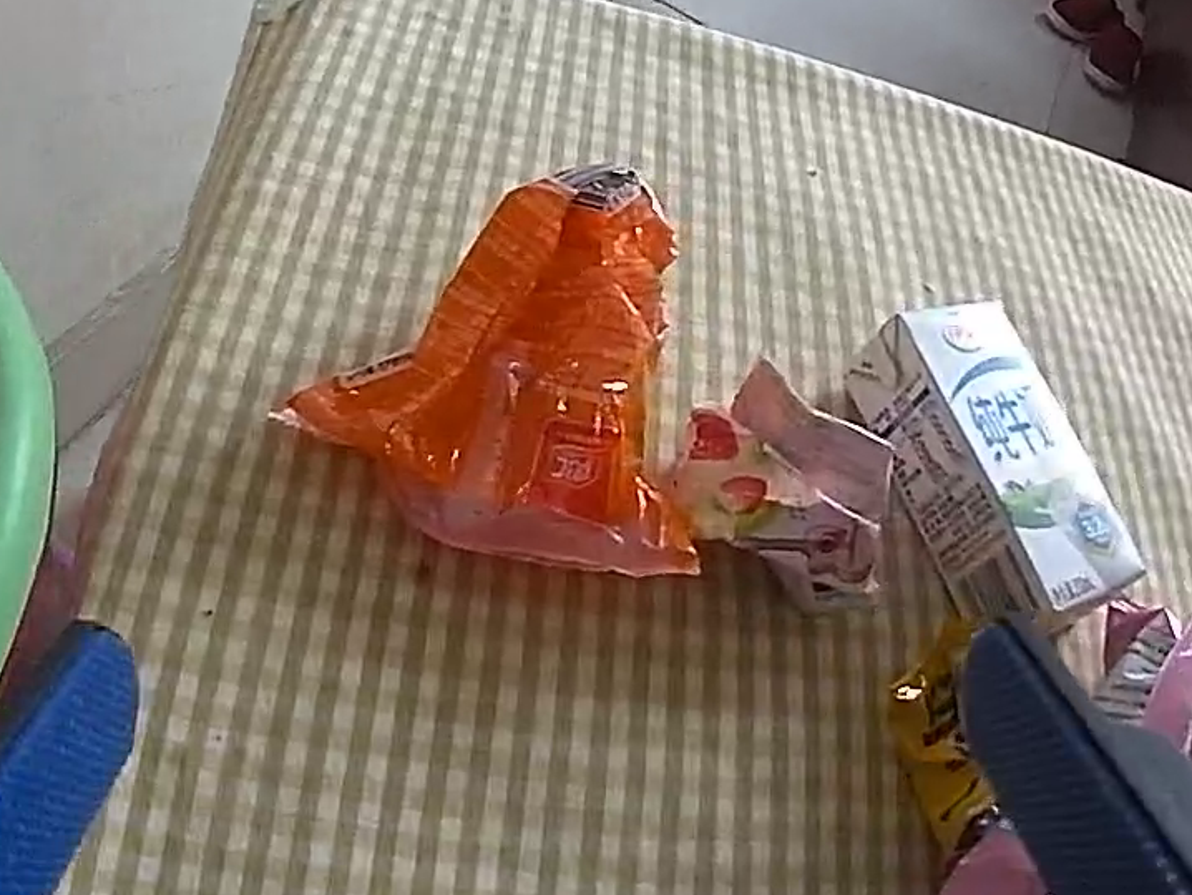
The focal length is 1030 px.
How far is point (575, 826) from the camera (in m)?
0.236
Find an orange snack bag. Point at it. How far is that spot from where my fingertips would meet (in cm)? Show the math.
Where the fingertips would meet: at (552, 604), depth ~ 13.1 cm
Orange snack bag: at (498, 432), depth ~ 27.1 cm
Forward = object depth - fingertip depth = 27.1 - 13.1 = 14.0 cm
Right of the fingertips ~ -1.4 cm
Down from the fingertips ~ -1.0 cm
Straight-line distance = sqrt(forward**2 + right**2 + down**2) = sqrt(14.0**2 + (-1.4)**2 + (-1.0)**2) = 14.1 cm
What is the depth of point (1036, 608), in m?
0.265
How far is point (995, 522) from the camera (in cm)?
28.0
